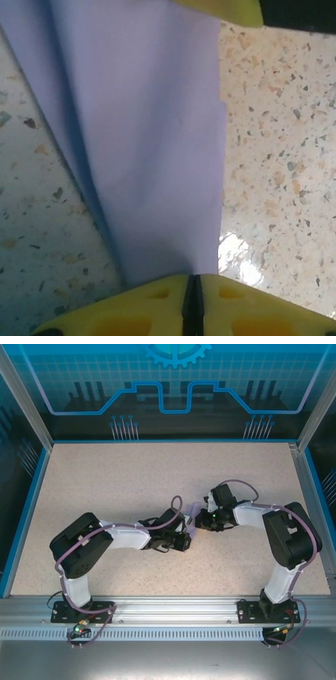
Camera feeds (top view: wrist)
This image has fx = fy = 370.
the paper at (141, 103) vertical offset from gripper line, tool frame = 4.4 cm up
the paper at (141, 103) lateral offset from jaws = 1.3 cm to the left
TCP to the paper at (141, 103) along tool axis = 1.9 cm
